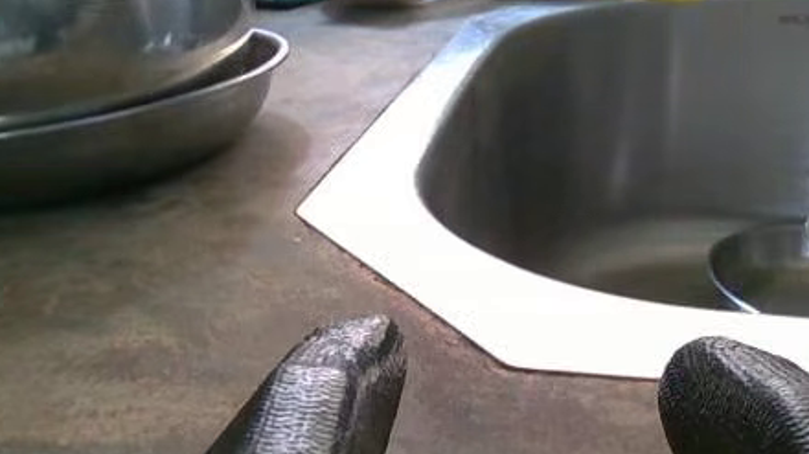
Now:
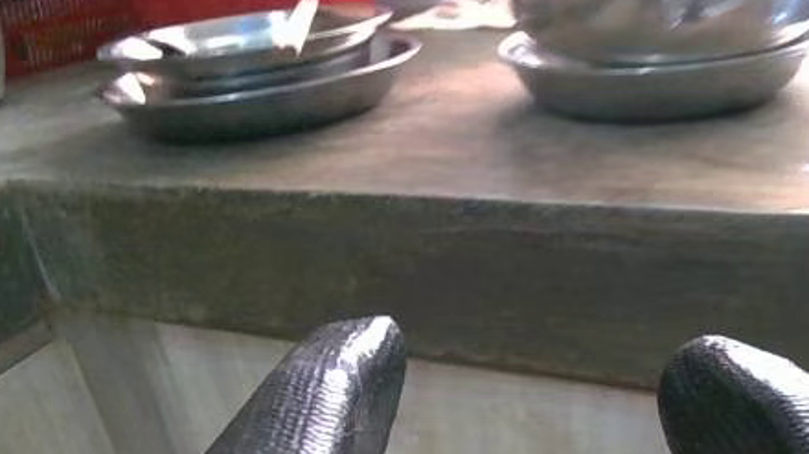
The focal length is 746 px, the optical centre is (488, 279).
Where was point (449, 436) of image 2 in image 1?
out of view
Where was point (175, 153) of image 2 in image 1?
out of view
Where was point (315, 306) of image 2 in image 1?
out of view
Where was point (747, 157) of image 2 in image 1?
[29, 288]
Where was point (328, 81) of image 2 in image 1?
out of view
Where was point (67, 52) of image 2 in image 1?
out of view
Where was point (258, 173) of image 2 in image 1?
out of view
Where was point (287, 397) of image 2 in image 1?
on the gripper
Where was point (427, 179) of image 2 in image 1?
out of view
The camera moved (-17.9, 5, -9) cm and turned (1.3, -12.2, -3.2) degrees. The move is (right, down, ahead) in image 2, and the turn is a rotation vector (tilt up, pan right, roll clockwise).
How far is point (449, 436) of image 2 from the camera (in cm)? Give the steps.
Match in image 1: out of view, so can't triangulate
Depth ≈ 38.4 cm
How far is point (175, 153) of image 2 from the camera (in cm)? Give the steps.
Match in image 1: out of view, so can't triangulate
Depth ≈ 39.4 cm
